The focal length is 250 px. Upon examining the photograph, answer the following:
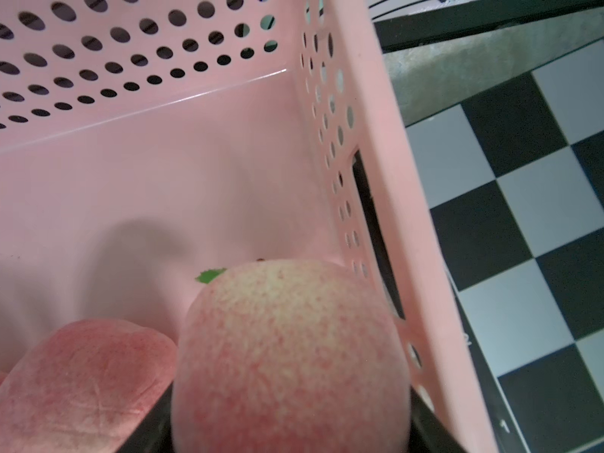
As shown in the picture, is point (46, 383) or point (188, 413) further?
point (46, 383)

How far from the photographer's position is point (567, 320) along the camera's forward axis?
0.412 feet

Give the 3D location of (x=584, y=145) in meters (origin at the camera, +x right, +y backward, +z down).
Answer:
(0.136, -0.133, -0.037)

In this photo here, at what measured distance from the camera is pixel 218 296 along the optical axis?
0.216 ft

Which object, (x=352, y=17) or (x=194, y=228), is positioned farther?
(x=194, y=228)

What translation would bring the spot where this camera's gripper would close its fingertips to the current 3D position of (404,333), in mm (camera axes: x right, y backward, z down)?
(45, -5, -14)

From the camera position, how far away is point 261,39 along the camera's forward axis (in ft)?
0.483

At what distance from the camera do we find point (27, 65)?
119 millimetres

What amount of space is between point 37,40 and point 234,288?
15.0 cm

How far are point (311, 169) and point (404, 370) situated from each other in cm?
12.2

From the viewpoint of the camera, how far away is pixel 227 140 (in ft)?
0.546

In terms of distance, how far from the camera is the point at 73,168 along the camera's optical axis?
6.41 inches

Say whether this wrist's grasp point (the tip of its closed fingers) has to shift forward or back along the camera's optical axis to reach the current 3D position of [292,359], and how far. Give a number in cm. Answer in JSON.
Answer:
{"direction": "back", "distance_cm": 3.5}

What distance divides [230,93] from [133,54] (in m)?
0.056

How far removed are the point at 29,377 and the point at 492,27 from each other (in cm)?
32.6

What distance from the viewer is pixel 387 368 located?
0.065 metres

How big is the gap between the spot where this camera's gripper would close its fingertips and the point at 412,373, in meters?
0.049

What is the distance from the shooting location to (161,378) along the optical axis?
111 mm

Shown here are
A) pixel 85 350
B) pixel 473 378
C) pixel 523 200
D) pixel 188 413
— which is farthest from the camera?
pixel 523 200

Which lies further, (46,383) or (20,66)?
(20,66)

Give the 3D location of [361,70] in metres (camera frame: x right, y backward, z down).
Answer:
(0.020, -0.089, -0.050)

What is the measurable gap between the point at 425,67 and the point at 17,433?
269 mm

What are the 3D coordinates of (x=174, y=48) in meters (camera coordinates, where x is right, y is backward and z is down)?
(-0.070, -0.135, -0.091)

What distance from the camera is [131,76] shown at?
0.469ft

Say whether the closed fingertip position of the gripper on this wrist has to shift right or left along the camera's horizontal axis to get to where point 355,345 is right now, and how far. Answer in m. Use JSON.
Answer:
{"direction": "right", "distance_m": 0.019}

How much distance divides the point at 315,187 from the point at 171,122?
0.105 m

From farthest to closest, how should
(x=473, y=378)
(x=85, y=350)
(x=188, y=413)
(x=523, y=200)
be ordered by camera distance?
1. (x=523, y=200)
2. (x=85, y=350)
3. (x=473, y=378)
4. (x=188, y=413)
